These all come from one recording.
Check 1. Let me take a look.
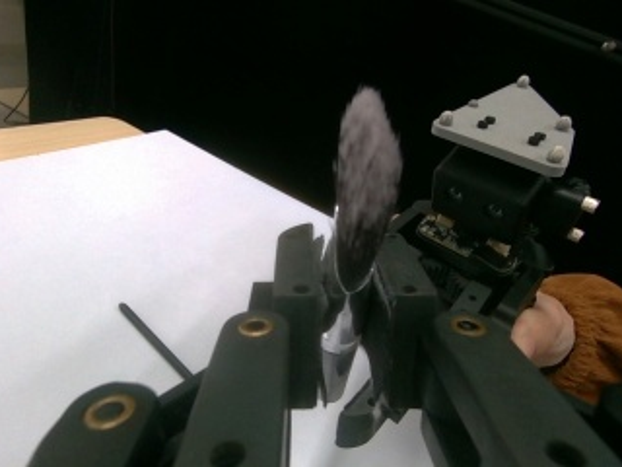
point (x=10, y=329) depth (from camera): 26 cm.
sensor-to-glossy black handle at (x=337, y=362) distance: 10 cm.
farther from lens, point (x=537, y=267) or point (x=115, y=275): Point (x=115, y=275).
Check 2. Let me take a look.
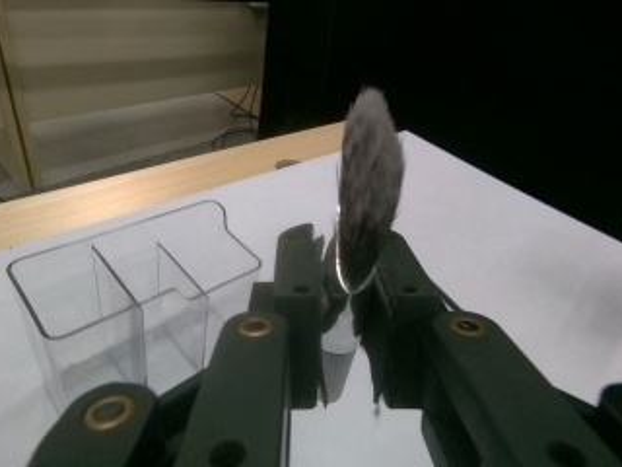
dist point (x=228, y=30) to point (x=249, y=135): 53 cm.
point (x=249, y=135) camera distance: 210 cm.
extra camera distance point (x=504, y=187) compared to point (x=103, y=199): 18 cm.
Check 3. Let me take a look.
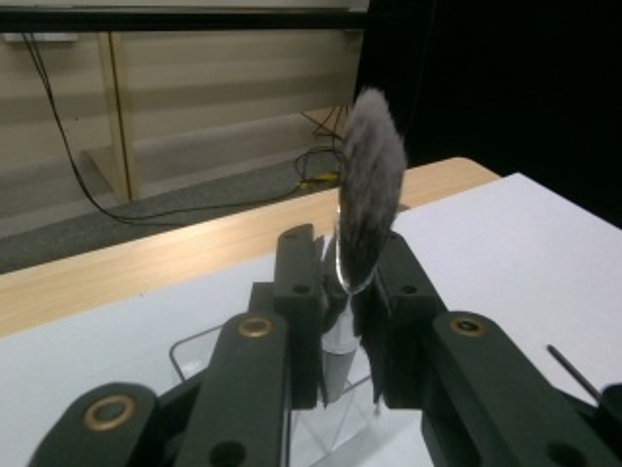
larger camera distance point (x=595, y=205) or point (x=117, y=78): Point (x=117, y=78).
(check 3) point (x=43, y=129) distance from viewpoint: 121 cm.
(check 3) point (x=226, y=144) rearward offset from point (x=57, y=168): 41 cm.
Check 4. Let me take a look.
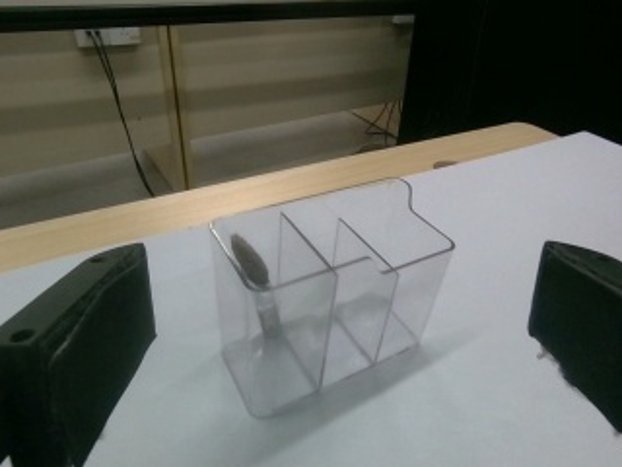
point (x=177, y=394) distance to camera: 25 cm.
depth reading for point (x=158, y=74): 132 cm.
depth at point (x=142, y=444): 22 cm.
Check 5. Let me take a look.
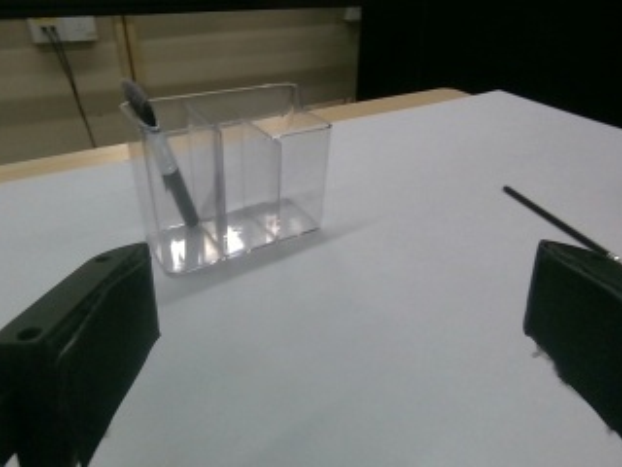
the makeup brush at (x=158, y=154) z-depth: 23 cm.
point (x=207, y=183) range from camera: 26 cm.
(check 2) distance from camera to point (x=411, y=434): 29 cm.
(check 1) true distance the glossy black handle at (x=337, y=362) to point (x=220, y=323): 25 cm.
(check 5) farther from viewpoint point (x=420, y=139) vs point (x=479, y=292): Point (x=420, y=139).
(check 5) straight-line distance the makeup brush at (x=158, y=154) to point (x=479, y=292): 22 cm.
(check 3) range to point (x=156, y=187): 165 cm.
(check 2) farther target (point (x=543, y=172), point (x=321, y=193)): Point (x=543, y=172).
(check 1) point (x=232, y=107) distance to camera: 114 cm.
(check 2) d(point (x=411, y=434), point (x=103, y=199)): 38 cm.
